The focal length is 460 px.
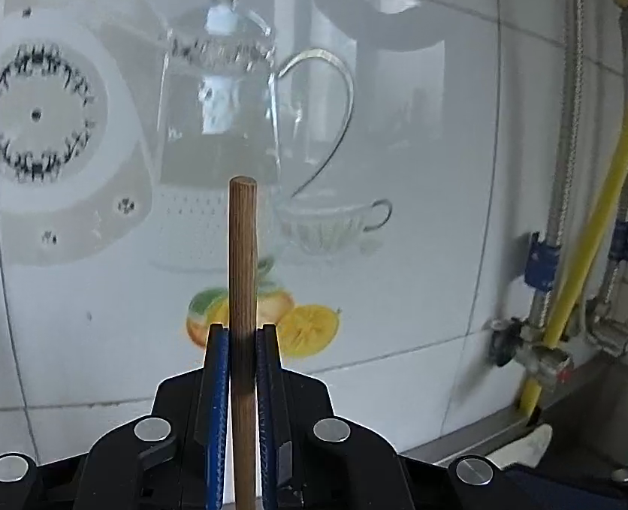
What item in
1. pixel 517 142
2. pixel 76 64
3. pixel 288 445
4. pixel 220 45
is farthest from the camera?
pixel 517 142

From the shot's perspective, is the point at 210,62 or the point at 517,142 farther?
the point at 517,142

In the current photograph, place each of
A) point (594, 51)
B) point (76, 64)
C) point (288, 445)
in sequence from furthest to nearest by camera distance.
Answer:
point (594, 51) → point (76, 64) → point (288, 445)

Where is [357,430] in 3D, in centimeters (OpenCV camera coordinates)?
(0.9, 3.3, 8.2)

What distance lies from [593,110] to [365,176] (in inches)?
11.73

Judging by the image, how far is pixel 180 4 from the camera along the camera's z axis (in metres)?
0.20

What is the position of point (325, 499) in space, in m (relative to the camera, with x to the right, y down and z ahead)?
(0.003, 0.041, 0.071)

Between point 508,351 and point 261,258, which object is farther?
point 508,351

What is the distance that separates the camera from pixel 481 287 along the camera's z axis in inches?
14.41

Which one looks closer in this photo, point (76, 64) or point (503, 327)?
point (76, 64)

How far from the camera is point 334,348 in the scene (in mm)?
308

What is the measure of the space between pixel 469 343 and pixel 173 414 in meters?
0.34

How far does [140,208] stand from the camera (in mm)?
221

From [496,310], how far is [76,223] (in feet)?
1.10

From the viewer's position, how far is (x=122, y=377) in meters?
0.24

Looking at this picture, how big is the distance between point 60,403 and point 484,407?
1.253 ft

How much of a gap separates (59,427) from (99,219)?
132mm

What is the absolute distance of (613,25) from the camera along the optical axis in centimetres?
38.9

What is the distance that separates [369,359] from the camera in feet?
1.07

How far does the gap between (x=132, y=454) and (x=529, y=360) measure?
1.225ft

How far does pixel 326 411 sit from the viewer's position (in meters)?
0.09

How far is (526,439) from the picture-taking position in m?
0.43

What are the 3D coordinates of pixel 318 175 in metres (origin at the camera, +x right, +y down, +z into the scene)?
(0.003, -0.046, 0.265)
